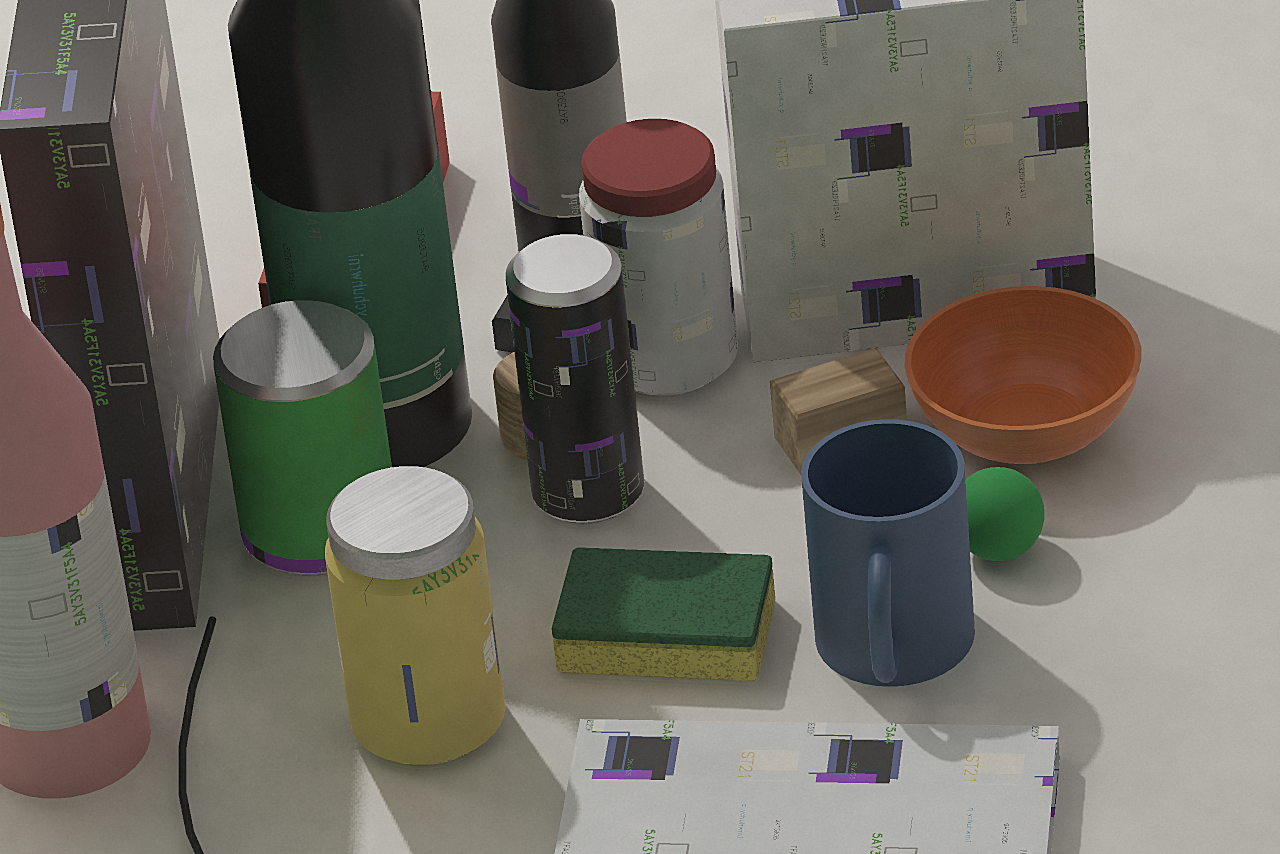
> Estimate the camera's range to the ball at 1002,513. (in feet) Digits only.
8.5
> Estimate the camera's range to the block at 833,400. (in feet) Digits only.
8.8
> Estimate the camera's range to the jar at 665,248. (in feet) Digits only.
8.8
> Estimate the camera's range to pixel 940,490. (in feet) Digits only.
8.4
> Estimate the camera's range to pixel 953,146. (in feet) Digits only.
8.8
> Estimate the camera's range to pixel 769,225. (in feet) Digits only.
8.9
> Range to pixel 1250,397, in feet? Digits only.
8.9
